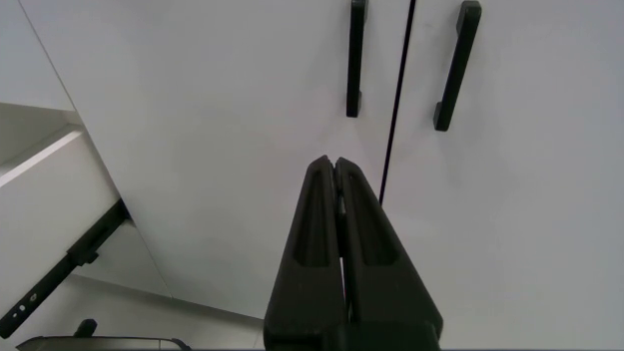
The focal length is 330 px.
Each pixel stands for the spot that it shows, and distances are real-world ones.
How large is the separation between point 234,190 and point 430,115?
0.812ft

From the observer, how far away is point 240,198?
1.374 feet

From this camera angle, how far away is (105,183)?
1.598 ft

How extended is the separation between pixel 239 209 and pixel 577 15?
37.8 centimetres

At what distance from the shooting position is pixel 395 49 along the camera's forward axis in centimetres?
26.2

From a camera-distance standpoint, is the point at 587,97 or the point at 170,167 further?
the point at 170,167

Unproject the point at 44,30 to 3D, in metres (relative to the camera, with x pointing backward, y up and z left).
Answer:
(-0.344, 0.152, 0.279)

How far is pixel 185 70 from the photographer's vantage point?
0.33m

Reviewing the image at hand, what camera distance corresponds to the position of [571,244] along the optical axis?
334 mm

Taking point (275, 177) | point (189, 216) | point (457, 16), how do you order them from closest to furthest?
1. point (457, 16)
2. point (275, 177)
3. point (189, 216)

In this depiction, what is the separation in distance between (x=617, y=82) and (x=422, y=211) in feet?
0.62

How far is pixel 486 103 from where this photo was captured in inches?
10.68

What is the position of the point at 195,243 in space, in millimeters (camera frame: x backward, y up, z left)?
(-510, -107, 181)

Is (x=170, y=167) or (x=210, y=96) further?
(x=170, y=167)

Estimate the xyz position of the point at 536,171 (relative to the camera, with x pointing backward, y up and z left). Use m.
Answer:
(-0.296, 0.004, -0.203)

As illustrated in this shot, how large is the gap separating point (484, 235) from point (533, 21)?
21.5 cm

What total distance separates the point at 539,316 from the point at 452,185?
0.23 m

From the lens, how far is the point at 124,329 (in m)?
0.70

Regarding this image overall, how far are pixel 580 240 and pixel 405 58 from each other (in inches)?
10.16

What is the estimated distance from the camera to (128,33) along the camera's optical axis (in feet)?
1.04

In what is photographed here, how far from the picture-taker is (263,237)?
1.487ft

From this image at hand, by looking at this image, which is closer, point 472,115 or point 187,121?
point 472,115

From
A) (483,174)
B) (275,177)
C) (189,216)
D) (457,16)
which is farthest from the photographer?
(189,216)
